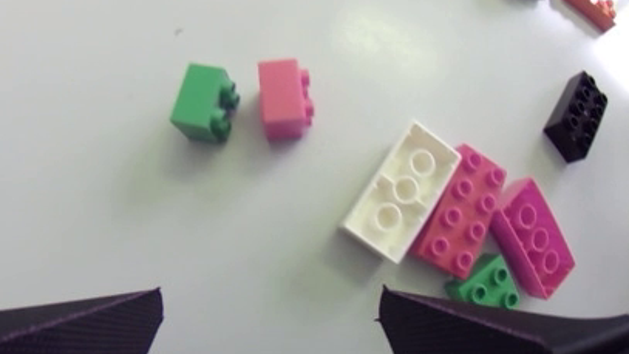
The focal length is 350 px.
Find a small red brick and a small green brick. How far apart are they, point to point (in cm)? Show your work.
Small red brick: pixel (285, 98), depth: about 15.2 cm
Small green brick: pixel (203, 102), depth: about 15.5 cm
Difference across the image: about 3.7 cm
Depth difference = 15.5 - 15.2 = 0.3 cm
Straight-line distance = sqrt(difference across the image^2 + depth difference^2) = sqrt(3.7^2 + 0.3^2) = 3.7 cm
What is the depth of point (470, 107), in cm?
17.7
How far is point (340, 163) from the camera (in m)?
0.18
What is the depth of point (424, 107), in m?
0.18
